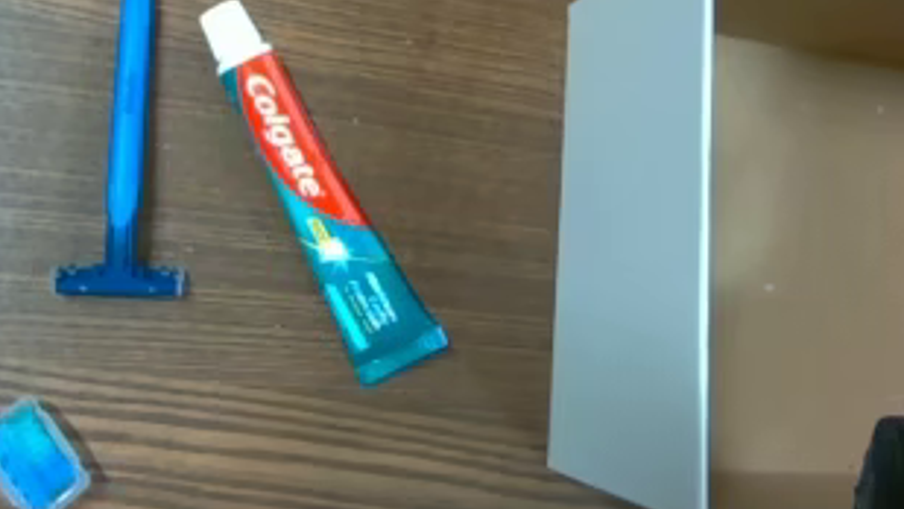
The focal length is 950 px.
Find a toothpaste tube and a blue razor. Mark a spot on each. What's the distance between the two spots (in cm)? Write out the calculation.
Toothpaste tube: pixel (390, 329), depth ~ 33.7 cm
Blue razor: pixel (118, 276), depth ~ 31.8 cm
Difference in the image plane ~ 9.3 cm
Depth difference = 33.7 - 31.8 = 1.9 cm
Straight-line distance = sqrt(difference in the image plane**2 + depth difference**2) = sqrt(9.3**2 + 1.9**2) = 9.5 cm
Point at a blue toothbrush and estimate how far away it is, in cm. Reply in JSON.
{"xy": [27, 451], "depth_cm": 30.1}
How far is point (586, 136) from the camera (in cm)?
36.0
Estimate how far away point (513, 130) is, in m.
0.376
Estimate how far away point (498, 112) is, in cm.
37.6
